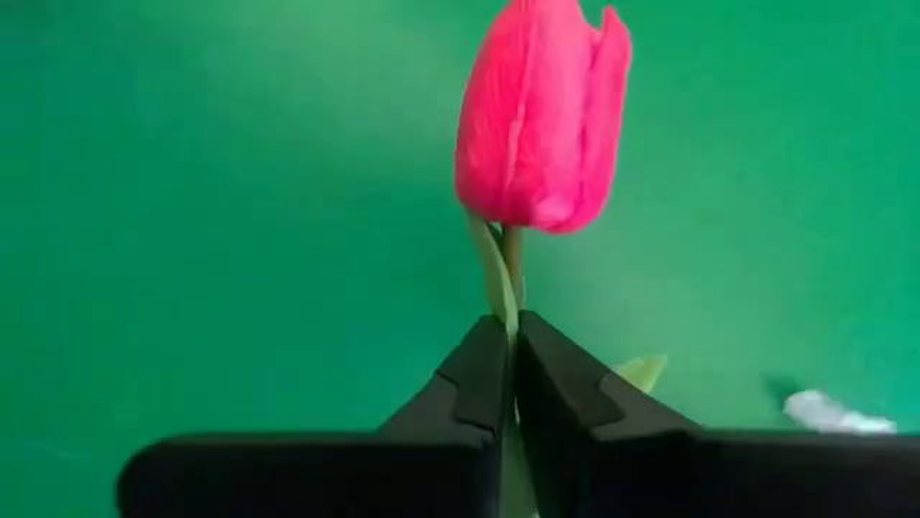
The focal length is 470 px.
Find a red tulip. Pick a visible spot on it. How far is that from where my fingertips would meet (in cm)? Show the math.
Where the fingertips would meet: pixel (506, 338), depth ≈ 10.9 cm
Red tulip: pixel (542, 117), depth ≈ 8.8 cm
Ahead = object depth - fingertip depth = 8.8 - 10.9 = -2.1 cm
Right of the fingertips ≈ 0.5 cm
Down from the fingertips ≈ -4.5 cm
Distance = √(ahead² + right² + down²) = √((-2.1)² + 0.5² + (-4.5)²) = 5.0 cm
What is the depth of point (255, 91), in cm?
18.3
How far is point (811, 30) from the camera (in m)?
0.192
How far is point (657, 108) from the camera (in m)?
0.192
